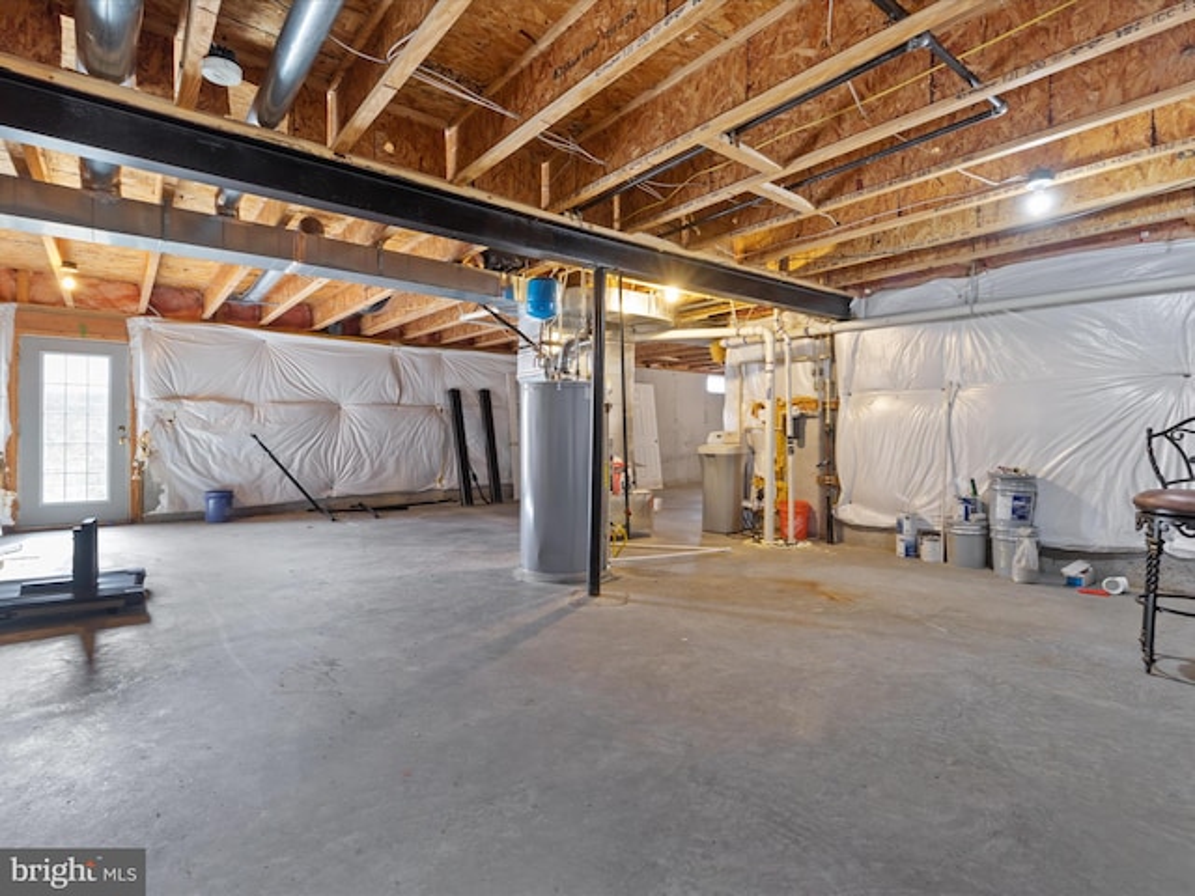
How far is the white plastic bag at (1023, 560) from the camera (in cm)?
417.6
